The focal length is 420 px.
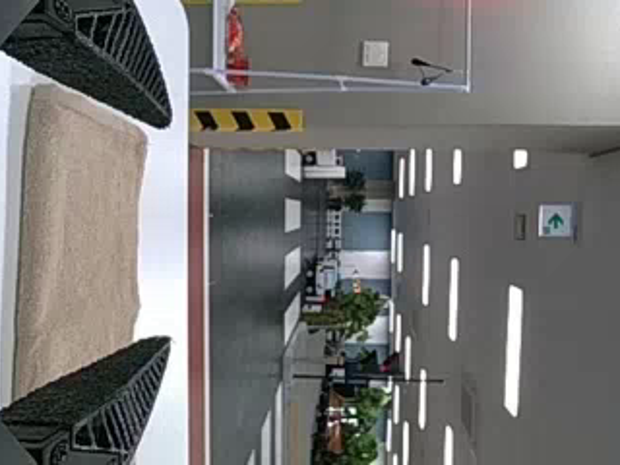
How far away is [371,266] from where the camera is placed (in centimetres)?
1010.2

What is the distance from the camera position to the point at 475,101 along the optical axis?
2000mm

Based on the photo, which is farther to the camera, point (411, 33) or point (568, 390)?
point (568, 390)

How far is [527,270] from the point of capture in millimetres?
3728

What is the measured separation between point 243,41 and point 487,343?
429.5cm

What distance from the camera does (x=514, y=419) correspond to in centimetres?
397.8

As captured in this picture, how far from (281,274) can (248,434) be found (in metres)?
2.487

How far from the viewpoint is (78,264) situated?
38.5cm

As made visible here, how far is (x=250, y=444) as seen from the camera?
4627mm

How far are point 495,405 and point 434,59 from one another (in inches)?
157.10

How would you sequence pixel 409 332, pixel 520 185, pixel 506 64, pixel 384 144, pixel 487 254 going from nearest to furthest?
pixel 506 64 < pixel 384 144 < pixel 520 185 < pixel 487 254 < pixel 409 332

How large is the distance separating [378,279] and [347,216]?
5.595 ft

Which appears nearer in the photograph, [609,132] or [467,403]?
[609,132]

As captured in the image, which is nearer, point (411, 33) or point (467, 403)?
point (411, 33)

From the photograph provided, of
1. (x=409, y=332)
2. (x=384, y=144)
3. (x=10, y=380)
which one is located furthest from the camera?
(x=409, y=332)

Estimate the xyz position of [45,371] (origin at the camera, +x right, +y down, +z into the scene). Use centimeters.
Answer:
(-21.1, 11.1, 34.7)

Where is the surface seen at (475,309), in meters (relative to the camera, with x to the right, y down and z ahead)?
(2.147, 0.992, 5.295)

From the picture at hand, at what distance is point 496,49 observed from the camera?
1973 millimetres

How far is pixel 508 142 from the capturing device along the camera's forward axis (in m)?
2.404

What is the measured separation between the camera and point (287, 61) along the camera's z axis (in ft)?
6.894

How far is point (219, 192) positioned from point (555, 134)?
2481 millimetres

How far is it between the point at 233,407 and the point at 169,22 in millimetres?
3953

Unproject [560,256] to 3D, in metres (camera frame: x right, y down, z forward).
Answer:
(1.950, 0.189, 3.123)
